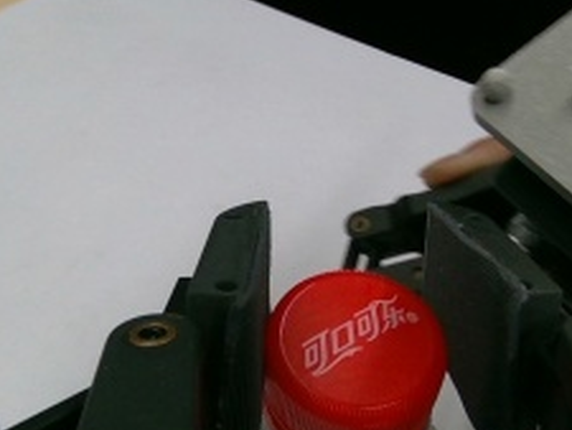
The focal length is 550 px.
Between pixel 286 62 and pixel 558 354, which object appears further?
pixel 286 62

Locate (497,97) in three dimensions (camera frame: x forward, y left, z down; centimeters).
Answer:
(11.4, -4.4, -2.4)

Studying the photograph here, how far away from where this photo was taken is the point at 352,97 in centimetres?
45.5

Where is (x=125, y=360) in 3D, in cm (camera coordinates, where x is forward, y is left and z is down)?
(6.9, 2.0, 1.8)

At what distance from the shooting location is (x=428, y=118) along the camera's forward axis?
45.0 centimetres

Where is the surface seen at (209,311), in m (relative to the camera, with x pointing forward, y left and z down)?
(0.081, 0.011, 0.014)

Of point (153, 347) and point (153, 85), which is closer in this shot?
point (153, 347)

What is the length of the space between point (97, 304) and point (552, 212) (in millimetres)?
248

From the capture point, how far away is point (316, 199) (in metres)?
0.378

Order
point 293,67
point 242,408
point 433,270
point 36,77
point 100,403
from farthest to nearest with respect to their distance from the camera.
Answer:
point 293,67 → point 36,77 → point 433,270 → point 242,408 → point 100,403

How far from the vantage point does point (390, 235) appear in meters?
0.168

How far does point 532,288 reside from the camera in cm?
7.7

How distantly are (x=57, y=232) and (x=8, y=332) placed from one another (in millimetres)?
68

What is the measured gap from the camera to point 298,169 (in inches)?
15.52

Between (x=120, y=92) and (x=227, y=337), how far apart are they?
0.379m

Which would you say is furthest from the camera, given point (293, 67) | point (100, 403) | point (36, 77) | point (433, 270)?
point (293, 67)

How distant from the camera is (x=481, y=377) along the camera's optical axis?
0.087m

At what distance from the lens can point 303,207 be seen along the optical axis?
37.2 cm

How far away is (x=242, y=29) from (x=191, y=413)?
478 millimetres

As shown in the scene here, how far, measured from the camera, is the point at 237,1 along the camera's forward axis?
531 millimetres

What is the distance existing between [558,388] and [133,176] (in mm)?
333

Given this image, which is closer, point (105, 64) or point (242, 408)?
point (242, 408)

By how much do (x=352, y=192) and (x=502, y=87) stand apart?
27.3cm
